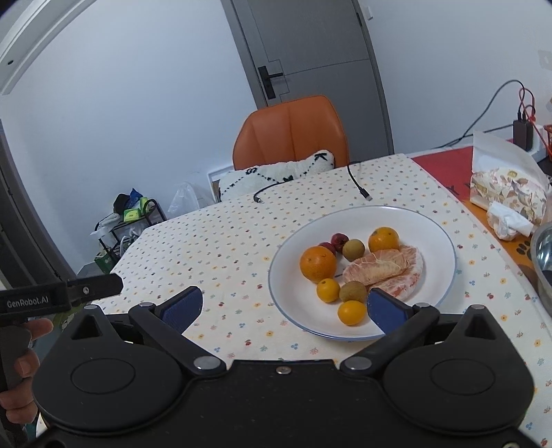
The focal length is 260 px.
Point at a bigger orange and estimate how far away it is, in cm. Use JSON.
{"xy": [317, 263], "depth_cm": 28.3}
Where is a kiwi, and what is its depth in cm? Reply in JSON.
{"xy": [353, 289], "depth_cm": 24.6}
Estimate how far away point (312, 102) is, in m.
0.899
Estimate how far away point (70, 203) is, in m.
1.870
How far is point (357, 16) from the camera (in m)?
1.273
